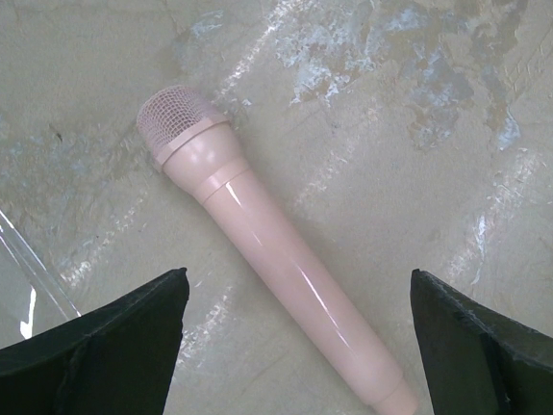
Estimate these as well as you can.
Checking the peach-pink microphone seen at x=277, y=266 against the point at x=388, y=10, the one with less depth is the peach-pink microphone seen at x=277, y=266.
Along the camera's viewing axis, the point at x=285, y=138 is 270 millimeters out.
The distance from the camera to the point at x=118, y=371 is 100 millimeters.
